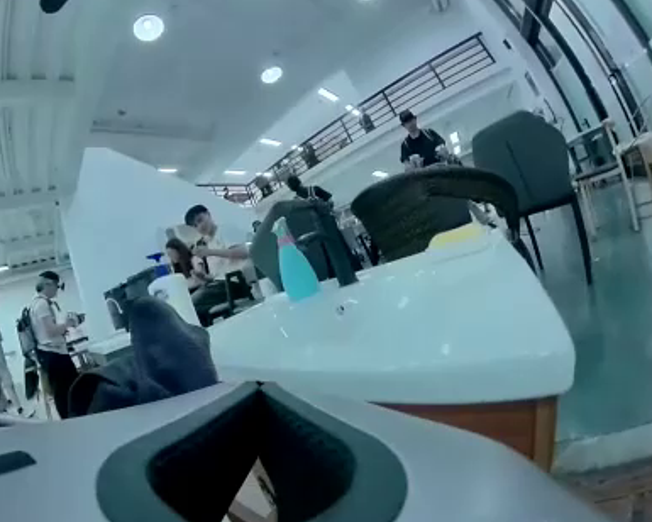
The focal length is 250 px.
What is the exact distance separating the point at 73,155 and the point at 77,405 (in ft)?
10.15

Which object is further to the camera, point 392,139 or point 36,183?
point 392,139

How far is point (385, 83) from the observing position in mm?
5099

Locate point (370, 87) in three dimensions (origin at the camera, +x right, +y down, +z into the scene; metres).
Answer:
(1.142, -3.876, 5.243)

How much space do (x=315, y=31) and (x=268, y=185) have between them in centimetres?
388.6

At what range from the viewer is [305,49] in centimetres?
446.7

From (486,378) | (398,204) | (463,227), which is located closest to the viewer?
(486,378)

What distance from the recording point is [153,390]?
0.10 m

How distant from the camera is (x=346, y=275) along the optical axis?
53.4 centimetres

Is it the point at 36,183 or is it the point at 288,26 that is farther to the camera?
the point at 288,26

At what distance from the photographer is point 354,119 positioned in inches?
224.34

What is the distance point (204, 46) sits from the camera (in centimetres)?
336.0

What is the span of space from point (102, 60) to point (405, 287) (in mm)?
2317

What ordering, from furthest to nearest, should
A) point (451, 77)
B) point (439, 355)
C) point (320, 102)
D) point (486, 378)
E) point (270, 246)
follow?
1. point (320, 102)
2. point (451, 77)
3. point (270, 246)
4. point (439, 355)
5. point (486, 378)

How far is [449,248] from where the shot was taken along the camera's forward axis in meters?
0.41

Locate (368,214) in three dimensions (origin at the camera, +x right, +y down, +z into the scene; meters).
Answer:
(0.135, -0.145, 0.812)

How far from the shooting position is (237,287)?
5.179ft

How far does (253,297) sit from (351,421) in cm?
163.8

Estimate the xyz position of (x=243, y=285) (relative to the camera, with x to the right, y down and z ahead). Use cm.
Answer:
(-53.7, 16.3, 160.3)

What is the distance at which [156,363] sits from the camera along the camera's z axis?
0.377 feet

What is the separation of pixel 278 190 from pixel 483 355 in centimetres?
697.0

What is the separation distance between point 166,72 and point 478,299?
18.449 ft

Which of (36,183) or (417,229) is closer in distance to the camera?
(417,229)
